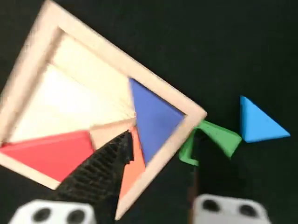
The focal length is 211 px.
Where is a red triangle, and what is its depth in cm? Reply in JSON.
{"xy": [51, 154], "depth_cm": 16.1}
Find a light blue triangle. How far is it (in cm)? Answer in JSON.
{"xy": [258, 123], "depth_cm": 15.9}
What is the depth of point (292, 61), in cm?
15.1
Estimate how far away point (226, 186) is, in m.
0.09
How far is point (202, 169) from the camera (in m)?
0.10
